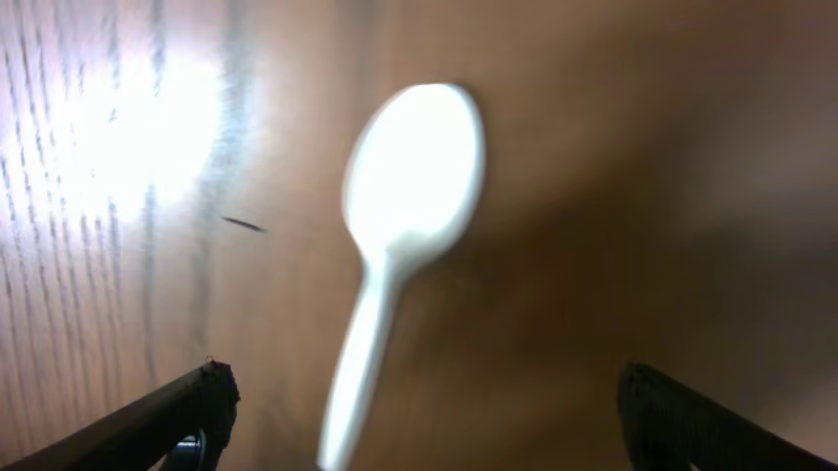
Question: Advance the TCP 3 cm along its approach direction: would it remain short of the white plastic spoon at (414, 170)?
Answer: yes

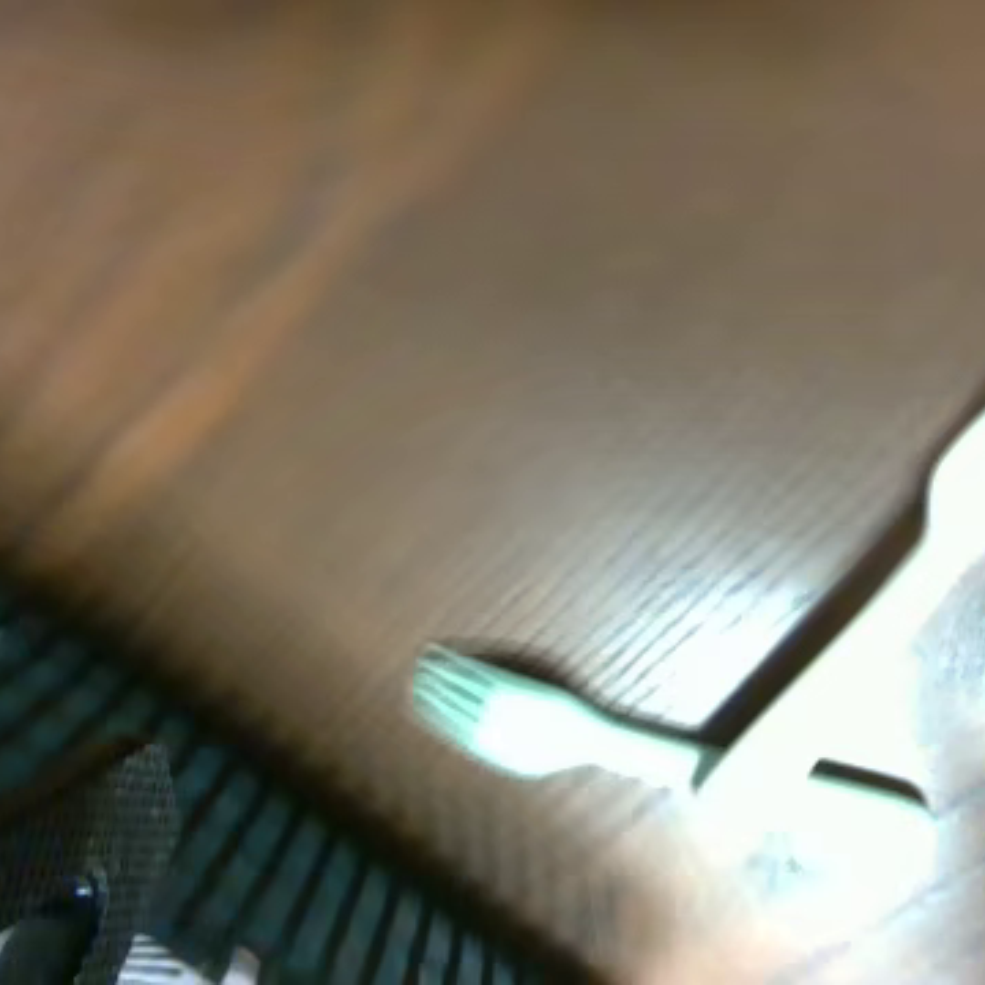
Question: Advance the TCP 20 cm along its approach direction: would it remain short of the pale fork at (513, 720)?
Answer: no

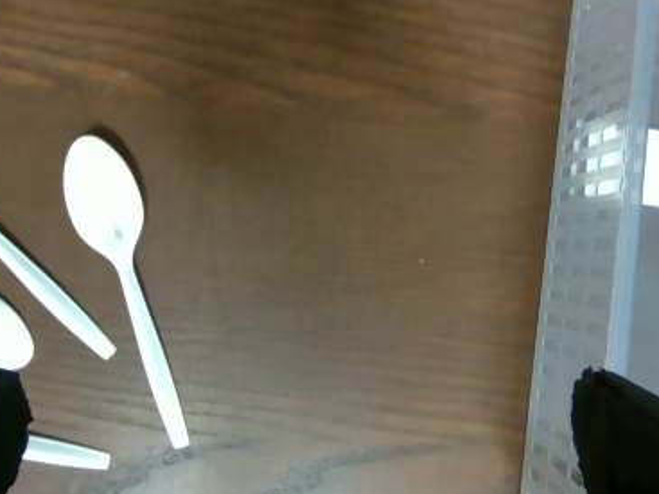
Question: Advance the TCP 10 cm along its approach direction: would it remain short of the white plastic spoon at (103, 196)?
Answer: yes

